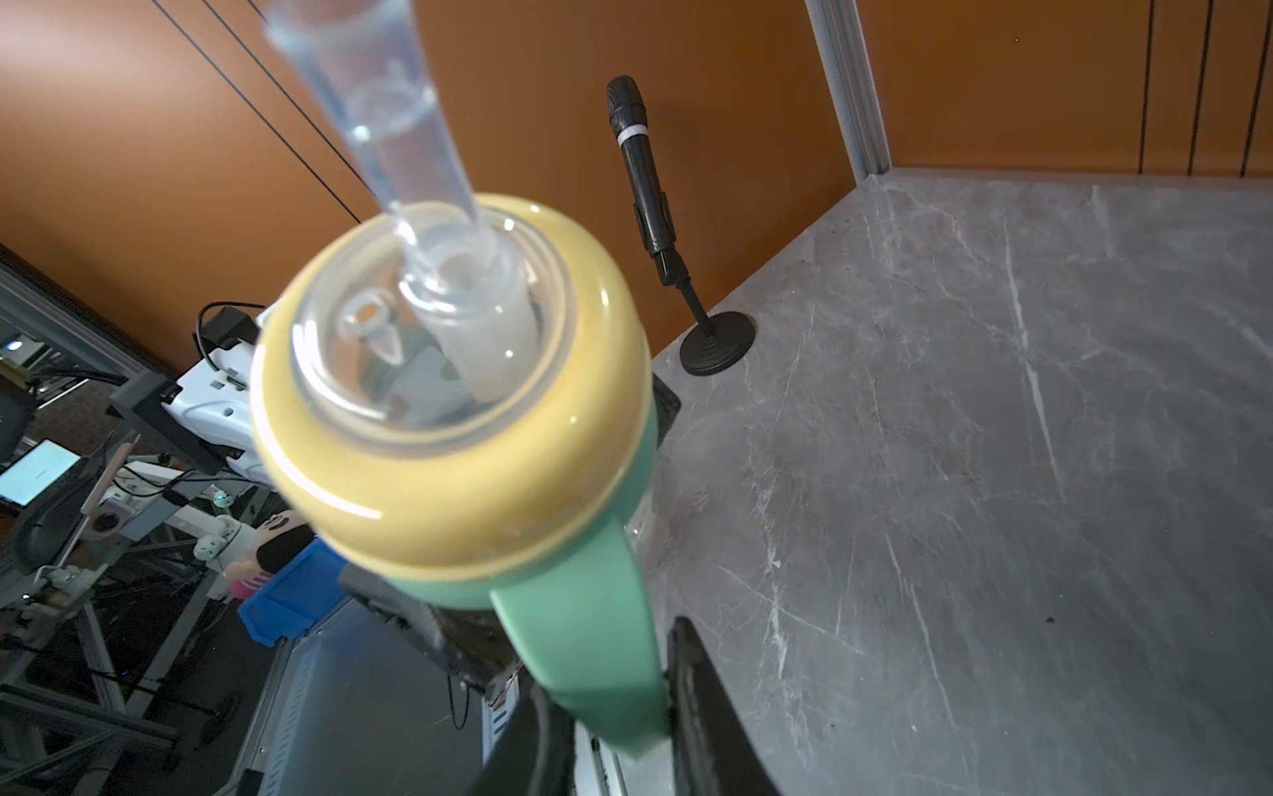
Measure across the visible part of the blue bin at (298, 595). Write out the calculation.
Real size ≈ 10.8 cm
Edge pixels: (276, 574), (317, 620)
Size in pixels = √((317 − 276)² + (620 − 574)²) = 62 px
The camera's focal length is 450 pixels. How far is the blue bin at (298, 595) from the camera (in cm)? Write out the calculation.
Depth = focal length × real size ÷ size in pixels = 450 × 10.8 ÷ 62 = 78.4 cm
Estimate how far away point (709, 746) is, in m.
0.06
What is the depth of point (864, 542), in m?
0.37
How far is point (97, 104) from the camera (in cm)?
46.7
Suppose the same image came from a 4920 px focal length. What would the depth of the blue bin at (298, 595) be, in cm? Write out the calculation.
Depth = focal length × real size ÷ size in pixels = 4920 × 10.8 ÷ 62 = 857.0 cm
